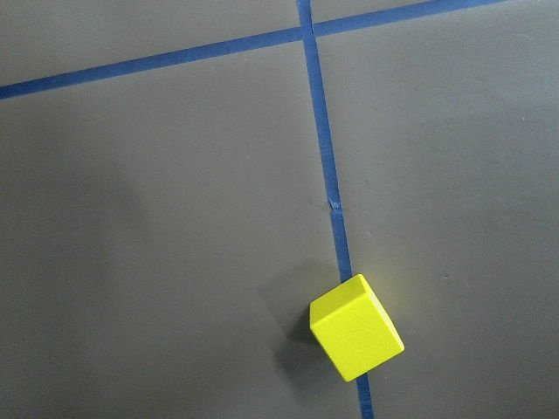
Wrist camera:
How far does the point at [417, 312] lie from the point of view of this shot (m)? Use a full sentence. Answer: The point at [417, 312] has a depth from the camera of 0.324 m.
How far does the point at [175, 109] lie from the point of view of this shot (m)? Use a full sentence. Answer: The point at [175, 109] has a depth from the camera of 0.316 m.
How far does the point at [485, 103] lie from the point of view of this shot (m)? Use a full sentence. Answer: The point at [485, 103] has a depth from the camera of 0.302 m.
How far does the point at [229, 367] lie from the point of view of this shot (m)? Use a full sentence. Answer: The point at [229, 367] has a depth from the camera of 0.339 m.
